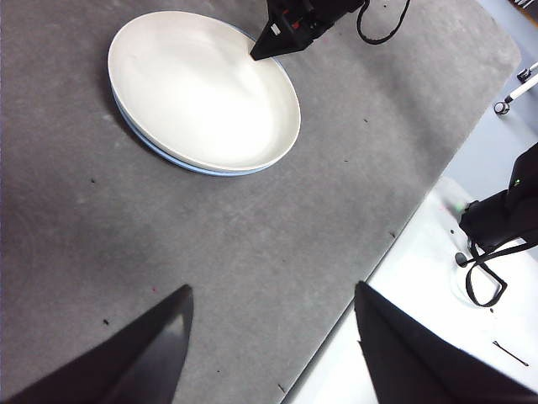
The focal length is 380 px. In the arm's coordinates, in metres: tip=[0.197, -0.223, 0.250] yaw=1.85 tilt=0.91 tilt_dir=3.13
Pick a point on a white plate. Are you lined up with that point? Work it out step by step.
White plate: at (219, 109)
Spot straight below the gripper: (177, 366)
Offset right in the image: about 0.011 m
Offset up in the image: about 0.260 m
Image right, in the arm's axes = (cos(yaw), sin(yaw)) = (cos(1.85), sin(1.85)) = (-0.276, 0.961)
Image up, in the arm's axes = (-sin(yaw), cos(yaw)) = (-0.961, -0.276)
Move = offset right * image right + offset up * image up = 0.011 * (-0.276, 0.961) + 0.260 * (-0.961, -0.276) = (-0.253, -0.061) m
Goal = tip + move = (0.197, -0.223) + (-0.253, -0.061) = (-0.056, -0.284) m
Length of the move = sqrt((-0.253)^2 + (-0.061)^2) = 0.260 m
Lined up (within 0.02 m)? 0.260 >= 0.02, so no
